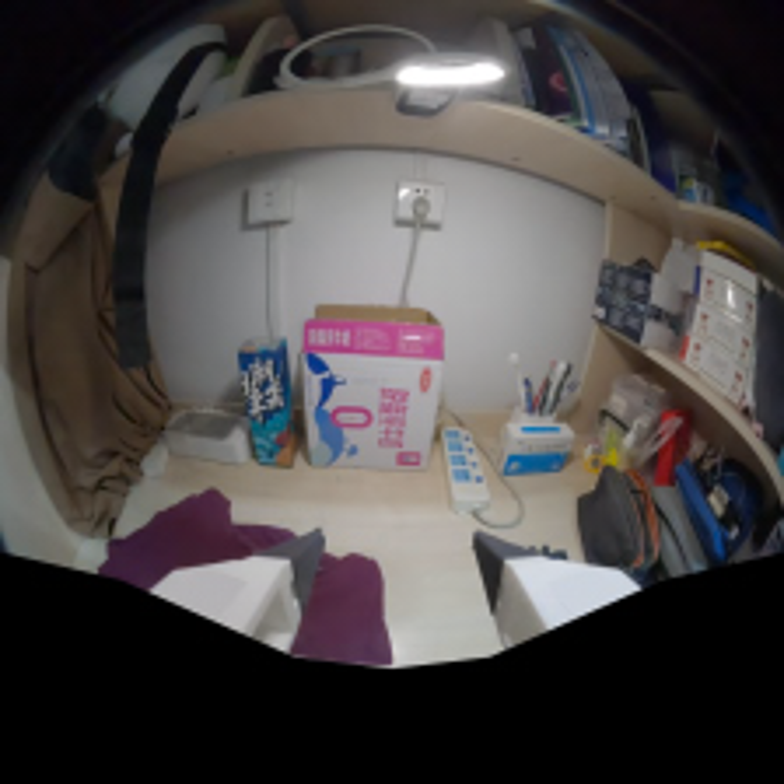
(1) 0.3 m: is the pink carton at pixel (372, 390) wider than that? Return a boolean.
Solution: false
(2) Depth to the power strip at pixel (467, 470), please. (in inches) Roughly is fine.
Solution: 21 in
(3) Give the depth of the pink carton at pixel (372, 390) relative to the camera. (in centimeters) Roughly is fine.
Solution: 49 cm
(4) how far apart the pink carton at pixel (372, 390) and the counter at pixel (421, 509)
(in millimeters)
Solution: 214 mm
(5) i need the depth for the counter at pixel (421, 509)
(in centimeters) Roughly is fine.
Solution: 48 cm
